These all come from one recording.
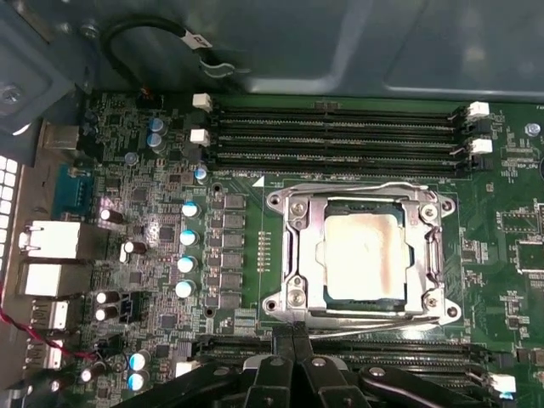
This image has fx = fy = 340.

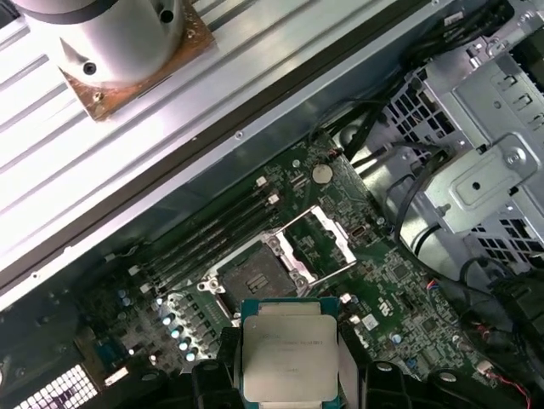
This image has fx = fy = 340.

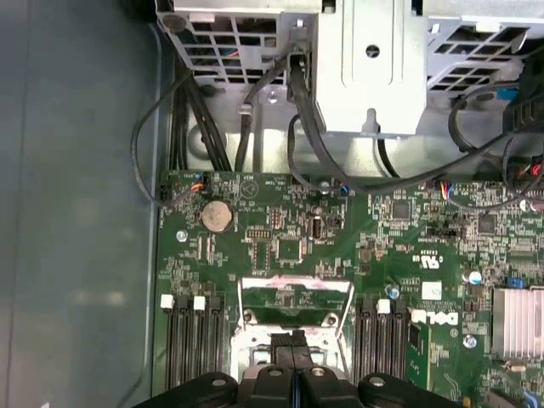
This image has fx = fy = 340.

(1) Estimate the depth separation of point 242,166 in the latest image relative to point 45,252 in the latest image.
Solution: roughly 12.4 centimetres
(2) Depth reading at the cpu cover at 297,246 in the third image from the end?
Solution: roughly 17.6 centimetres
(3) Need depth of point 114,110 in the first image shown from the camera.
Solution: roughly 19.5 centimetres
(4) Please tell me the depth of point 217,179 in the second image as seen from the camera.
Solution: roughly 28.1 centimetres
